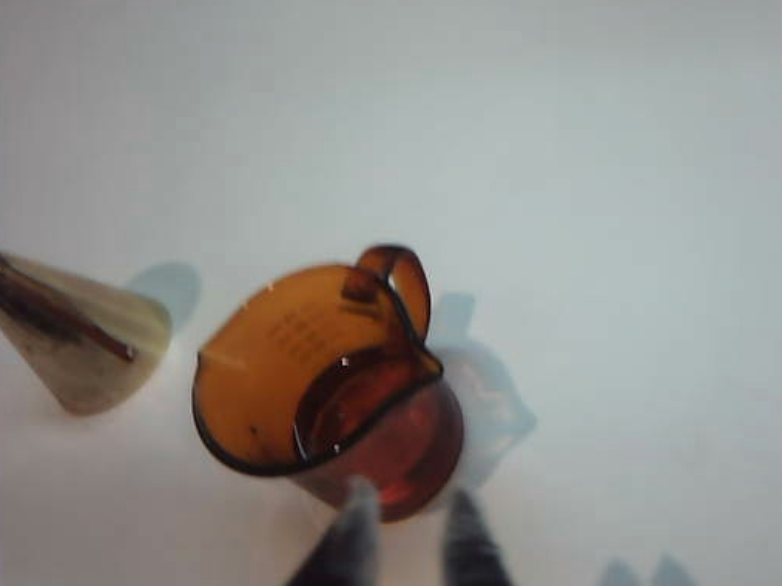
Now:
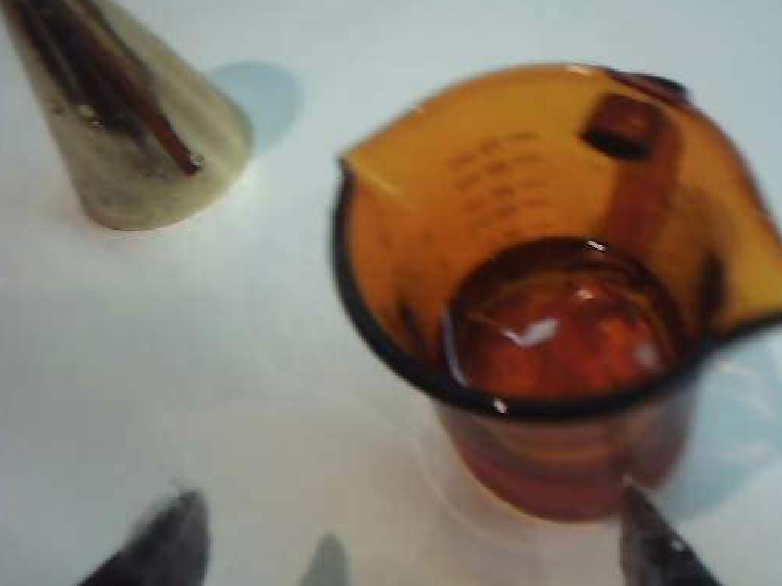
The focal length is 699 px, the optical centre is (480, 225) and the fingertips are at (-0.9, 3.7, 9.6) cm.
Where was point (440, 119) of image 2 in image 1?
[256, 311]
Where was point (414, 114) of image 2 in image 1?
[241, 312]
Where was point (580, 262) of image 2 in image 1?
[382, 358]
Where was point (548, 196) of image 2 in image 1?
[341, 330]
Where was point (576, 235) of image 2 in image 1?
[372, 344]
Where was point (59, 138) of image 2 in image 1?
[35, 367]
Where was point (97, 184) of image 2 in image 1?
[68, 388]
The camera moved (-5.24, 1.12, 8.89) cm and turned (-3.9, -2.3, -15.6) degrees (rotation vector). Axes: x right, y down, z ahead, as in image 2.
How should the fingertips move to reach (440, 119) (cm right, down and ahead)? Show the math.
Same point in image 1: (256, 311)
Lens distortion: small
Without the rotation = (256, 311) rotated by (3.9, 2.3, 15.6) degrees = (279, 204)
Disparity in x = 279 - 440 = -161 px
Pixels from centre = 279 - 480 = -201 px
Depth = (focal length * move right - pixels from centre * move ahead) / disparity = (699 * (-5.24) - (-201) * 8.89) / (-161) = (-3662.76 - (-1786.89)) / (-161) = -1875.87 / (-161) = 11.7 cm
Right of the camera = (x - centre x) * depth / focal length = (440 - 480) * 11.7 / 699 = -0.7 cm
Down from the camera = (y - centre y) * depth / focal length = (119 - 225) * 11.7 / 699 = -1.8 cm
From the fingertips = (right, down, depth) - fingertips = (-0.7, -1.8, 11.7) - (-0.9, 3.7, 9.6) = (0.2, -5.5, 2.1) cm
Between the fingers? no
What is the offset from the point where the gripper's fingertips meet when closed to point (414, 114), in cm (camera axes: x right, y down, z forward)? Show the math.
Same point in image 1: (241, 312)
Lens distortion: small
Without the rotation = (241, 312) rotated by (3.9, 2.3, 15.6) degrees = (264, 201)
Disparity in x = 264 - 414 = -150 px
Pixels from centre = 264 - 480 = -216 px
Depth = (focal length * move right - pixels from centre * move ahead) / disparity = (699 * (-5.24) - (-216) * 8.89) / (-150) = (-3662.76 - (-1920.24)) / (-150) = -1742.52 / (-150) = 11.6 cm
Right of the camera = (x - centre x) * depth / focal length = (414 - 480) * 11.6 / 699 = -1.1 cm
Down from the camera = (y - centre y) * depth / focal length = (114 - 225) * 11.6 / 699 = -1.8 cm
From the fingertips = (right, down, depth) - fingertips = (-1.1, -1.8, 11.6) - (-0.9, 3.7, 9.6) = (-0.2, -5.5, 2.0) cm
Between the fingers? no
